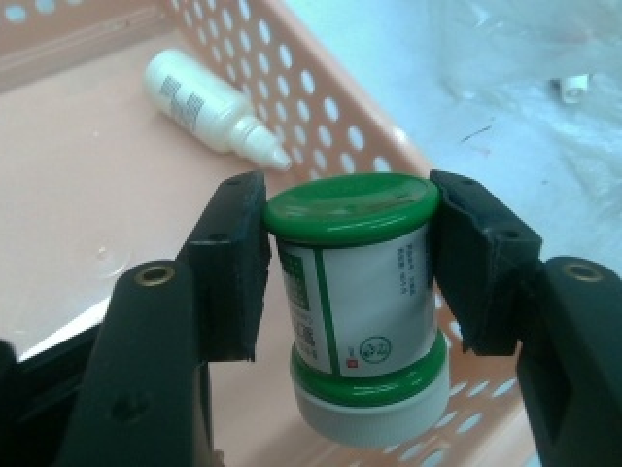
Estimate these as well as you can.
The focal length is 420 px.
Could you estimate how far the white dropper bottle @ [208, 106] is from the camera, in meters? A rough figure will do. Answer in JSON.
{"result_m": 0.20}
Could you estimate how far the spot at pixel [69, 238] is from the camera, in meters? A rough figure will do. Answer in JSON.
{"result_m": 0.20}
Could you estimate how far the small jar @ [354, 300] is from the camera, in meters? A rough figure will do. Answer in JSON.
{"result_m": 0.09}
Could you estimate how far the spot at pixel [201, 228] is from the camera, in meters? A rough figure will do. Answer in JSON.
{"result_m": 0.09}
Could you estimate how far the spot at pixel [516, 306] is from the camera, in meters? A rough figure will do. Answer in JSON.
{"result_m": 0.08}
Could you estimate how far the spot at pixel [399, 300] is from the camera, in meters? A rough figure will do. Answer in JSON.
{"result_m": 0.09}
